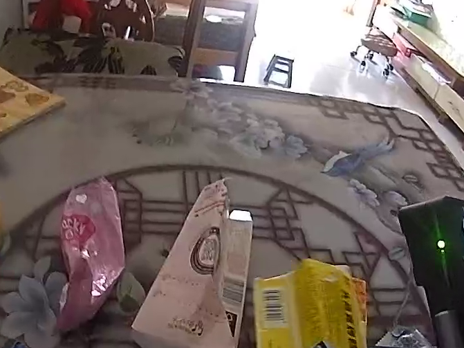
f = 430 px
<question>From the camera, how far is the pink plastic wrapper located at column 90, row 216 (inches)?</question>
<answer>Roughly 15.2 inches.</answer>
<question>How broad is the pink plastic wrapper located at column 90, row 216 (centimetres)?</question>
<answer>Somewhere near 5.3 centimetres.</answer>
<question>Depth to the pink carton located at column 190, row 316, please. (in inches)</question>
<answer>I'd estimate 12.2 inches.</answer>
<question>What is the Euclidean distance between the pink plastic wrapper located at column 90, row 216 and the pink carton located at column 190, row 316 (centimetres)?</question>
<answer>Around 13.9 centimetres, point to point.</answer>
